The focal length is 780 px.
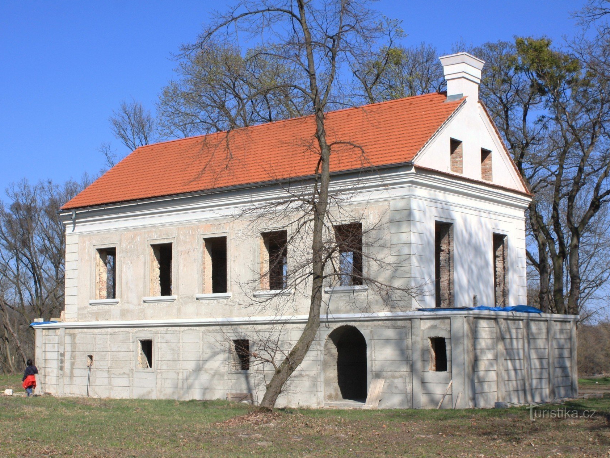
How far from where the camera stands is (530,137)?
3715 cm

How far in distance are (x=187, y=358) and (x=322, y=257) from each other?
8468 mm

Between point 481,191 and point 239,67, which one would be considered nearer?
point 481,191

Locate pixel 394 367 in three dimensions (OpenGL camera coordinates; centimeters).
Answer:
(243, -377, -2110)

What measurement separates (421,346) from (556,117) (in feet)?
63.2

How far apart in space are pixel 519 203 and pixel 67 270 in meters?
16.3

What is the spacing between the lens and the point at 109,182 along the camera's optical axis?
29700 mm

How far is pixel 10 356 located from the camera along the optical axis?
5362 cm

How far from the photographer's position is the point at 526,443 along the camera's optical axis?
14.3 meters

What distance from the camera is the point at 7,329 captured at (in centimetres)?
5428

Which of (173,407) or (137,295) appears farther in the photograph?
(137,295)

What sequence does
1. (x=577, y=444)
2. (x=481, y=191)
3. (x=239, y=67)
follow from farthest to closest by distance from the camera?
(x=239, y=67), (x=481, y=191), (x=577, y=444)

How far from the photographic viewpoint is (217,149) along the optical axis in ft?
92.5

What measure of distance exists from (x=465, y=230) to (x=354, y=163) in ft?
13.1

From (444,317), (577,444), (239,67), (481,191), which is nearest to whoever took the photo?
(577,444)

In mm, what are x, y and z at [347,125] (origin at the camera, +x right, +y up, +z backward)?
(1412, 3417, -25705)

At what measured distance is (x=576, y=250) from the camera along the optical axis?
118 feet

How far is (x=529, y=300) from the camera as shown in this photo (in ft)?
172

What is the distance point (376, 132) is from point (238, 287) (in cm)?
654

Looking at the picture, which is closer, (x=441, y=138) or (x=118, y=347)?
(x=441, y=138)

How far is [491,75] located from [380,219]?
1759cm

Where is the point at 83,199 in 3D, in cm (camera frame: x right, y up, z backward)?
(-829, 109, -2910)

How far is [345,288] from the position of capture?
22.4 metres
